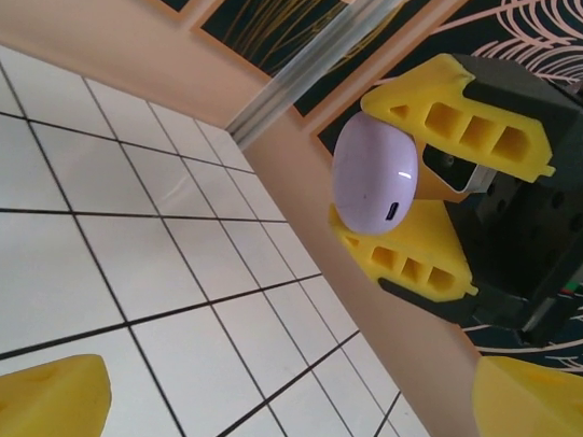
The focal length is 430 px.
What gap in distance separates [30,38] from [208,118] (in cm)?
32.3

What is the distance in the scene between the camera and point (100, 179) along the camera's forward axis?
1.258 feet

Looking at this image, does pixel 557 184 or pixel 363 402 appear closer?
pixel 557 184

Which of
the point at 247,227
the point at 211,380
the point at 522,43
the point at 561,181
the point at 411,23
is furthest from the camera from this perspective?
the point at 411,23

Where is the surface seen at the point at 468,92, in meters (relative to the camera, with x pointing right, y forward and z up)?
(0.057, 0.137, 0.041)

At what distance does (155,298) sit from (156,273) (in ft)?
0.09

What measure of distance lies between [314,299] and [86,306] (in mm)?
339

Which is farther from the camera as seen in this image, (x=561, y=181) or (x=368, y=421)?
(x=368, y=421)

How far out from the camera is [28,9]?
0.41m

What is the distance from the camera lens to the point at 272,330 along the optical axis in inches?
17.52

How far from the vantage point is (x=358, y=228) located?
16.6 cm

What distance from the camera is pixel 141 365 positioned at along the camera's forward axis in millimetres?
289

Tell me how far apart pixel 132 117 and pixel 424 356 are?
1.780ft

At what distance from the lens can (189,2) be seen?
519 millimetres

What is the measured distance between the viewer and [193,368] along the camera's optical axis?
32.4cm

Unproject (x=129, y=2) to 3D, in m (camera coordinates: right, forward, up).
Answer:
(-0.181, 0.472, 0.242)

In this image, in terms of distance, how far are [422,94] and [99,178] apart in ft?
1.06

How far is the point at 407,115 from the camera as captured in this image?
14.8cm

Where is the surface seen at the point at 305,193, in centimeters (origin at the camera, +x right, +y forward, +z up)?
(2.4, 75.7, 4.5)

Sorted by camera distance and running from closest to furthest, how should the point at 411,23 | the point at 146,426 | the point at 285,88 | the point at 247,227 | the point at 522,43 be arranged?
the point at 146,426
the point at 247,227
the point at 522,43
the point at 411,23
the point at 285,88

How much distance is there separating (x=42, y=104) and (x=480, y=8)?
617 mm

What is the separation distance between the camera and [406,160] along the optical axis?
149mm

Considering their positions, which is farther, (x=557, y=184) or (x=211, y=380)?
(x=211, y=380)
